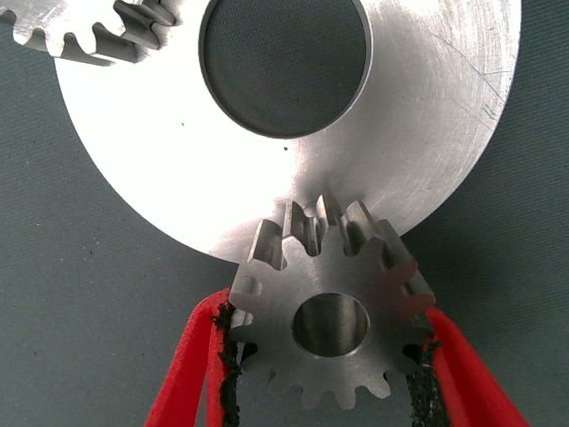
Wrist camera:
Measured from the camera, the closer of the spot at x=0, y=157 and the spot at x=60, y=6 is the spot at x=60, y=6.
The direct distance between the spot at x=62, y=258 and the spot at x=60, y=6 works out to 8.7 cm.
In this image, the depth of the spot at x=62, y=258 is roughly 13.8 cm.
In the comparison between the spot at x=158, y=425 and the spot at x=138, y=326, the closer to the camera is the spot at x=158, y=425.
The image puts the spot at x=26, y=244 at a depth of 13.7 cm.
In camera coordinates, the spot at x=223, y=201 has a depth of 12.4 cm.
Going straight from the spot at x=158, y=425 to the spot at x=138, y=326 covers 9.2 cm.
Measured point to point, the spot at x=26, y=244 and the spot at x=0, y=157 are 3.1 cm apart.
